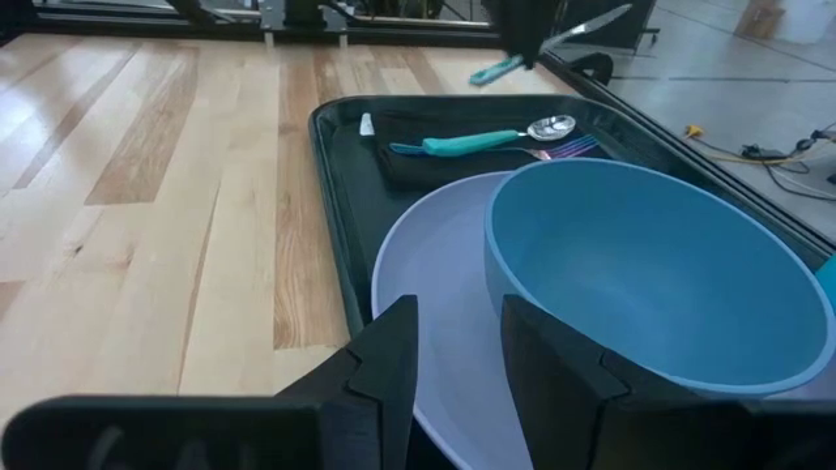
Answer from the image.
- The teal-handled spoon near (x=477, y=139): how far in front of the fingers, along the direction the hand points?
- In the gripper's forward direction, the gap from the tips to the teal-handled spoon near (x=477, y=139) measures 0.328 meters.
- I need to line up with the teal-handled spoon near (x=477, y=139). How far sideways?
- Measured left/right from the fingertips, the teal-handled spoon near (x=477, y=139) sits 0.045 meters to the right.
